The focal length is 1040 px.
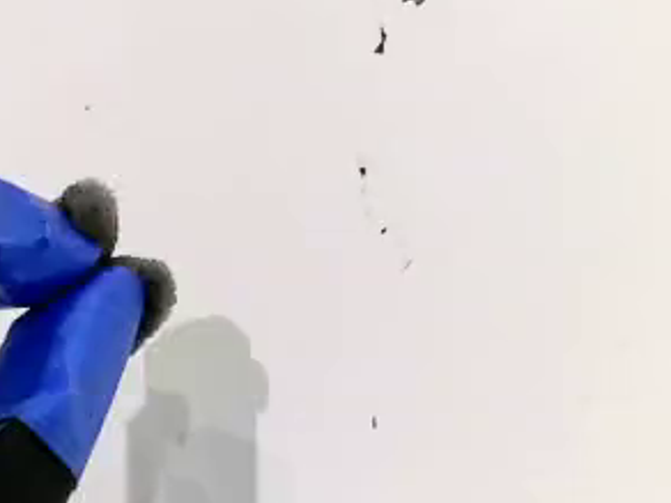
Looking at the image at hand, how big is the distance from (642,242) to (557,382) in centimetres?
2.0

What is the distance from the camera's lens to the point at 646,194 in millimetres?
136

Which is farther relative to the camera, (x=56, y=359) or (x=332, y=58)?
(x=332, y=58)

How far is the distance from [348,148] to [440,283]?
25 mm

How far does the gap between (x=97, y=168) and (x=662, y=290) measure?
0.092 meters

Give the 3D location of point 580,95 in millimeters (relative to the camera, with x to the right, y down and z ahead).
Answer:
(32, -21, 142)

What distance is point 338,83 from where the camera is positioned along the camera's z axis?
0.520 feet

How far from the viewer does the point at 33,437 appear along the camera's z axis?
0.325ft

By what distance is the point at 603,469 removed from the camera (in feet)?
0.433

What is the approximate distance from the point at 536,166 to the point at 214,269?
2.00 inches

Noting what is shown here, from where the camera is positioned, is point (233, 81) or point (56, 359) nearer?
point (56, 359)

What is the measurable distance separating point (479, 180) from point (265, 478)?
52 millimetres

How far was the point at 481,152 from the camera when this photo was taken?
146 mm

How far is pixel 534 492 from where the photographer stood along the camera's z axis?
0.442 ft

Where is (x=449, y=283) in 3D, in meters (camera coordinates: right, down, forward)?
(0.015, 0.004, 0.145)

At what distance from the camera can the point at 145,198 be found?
6.67 inches

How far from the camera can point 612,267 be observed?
0.136 m

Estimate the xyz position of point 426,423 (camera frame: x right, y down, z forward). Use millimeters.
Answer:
(12, 23, 142)

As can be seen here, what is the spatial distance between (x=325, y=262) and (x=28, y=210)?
2.07 inches

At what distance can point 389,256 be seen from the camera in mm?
149

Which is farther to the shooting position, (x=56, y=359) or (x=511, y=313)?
(x=511, y=313)
